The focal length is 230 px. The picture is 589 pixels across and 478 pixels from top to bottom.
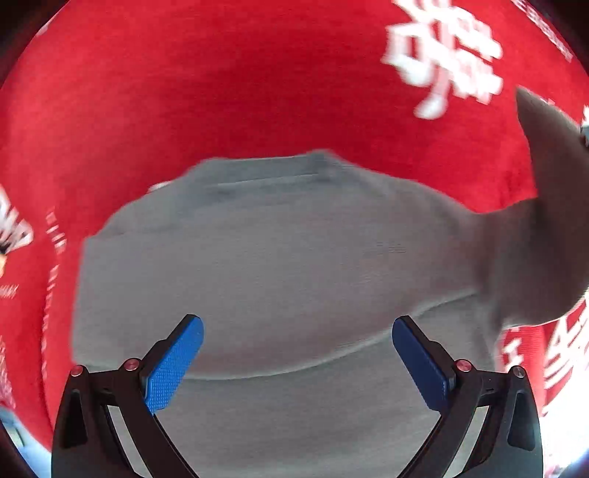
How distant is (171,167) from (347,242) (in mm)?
185

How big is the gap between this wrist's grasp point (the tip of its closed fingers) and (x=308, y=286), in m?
0.056

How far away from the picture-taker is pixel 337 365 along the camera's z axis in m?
0.153

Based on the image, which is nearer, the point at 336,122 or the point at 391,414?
the point at 391,414

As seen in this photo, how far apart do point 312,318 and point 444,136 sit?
0.791 ft

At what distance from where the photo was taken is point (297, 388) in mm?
156

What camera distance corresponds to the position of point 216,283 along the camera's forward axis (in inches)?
7.77

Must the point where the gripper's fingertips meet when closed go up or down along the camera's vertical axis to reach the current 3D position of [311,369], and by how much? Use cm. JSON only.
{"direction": "down", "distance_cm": 5.6}

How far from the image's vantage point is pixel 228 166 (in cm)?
20.0

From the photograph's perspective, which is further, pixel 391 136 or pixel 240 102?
pixel 391 136

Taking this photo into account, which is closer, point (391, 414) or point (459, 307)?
point (391, 414)

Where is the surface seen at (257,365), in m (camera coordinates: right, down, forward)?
(-0.032, 0.094, 0.168)

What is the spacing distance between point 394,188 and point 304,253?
0.419 feet

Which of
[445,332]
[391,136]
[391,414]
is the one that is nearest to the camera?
[391,414]

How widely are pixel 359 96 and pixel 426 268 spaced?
0.563 feet

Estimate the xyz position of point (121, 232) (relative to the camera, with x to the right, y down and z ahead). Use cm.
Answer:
(-20.2, -2.0, 20.6)

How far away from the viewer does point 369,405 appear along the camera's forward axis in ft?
0.449

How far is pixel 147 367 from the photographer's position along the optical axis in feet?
0.210

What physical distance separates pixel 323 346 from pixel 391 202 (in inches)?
6.19

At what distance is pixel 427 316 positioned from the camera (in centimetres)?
16.9

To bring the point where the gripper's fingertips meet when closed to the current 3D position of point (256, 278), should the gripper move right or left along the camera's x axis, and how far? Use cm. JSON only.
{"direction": "left", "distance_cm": 3.5}

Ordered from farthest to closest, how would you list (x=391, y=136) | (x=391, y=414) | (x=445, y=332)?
(x=391, y=136) → (x=445, y=332) → (x=391, y=414)

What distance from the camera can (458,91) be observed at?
15.1 cm

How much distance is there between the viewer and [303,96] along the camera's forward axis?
0.161 m

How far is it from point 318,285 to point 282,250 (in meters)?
0.045

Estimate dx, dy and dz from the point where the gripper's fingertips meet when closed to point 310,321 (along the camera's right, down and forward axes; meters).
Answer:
(0.011, 0.021, 0.043)

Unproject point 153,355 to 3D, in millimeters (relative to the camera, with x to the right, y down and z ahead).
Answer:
(-58, 43, 71)
